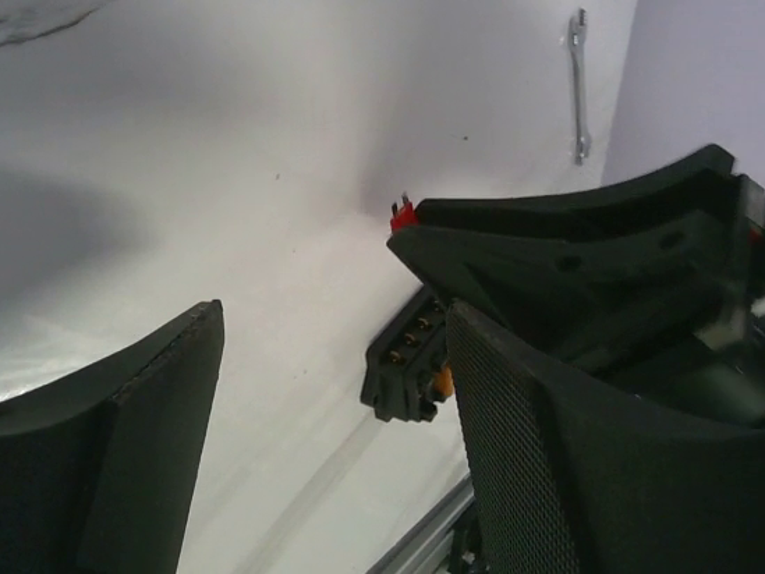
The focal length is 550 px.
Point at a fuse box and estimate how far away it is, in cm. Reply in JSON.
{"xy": [411, 357], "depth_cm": 28.4}
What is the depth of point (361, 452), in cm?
30.7
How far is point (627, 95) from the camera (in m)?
0.681
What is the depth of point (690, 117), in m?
0.642
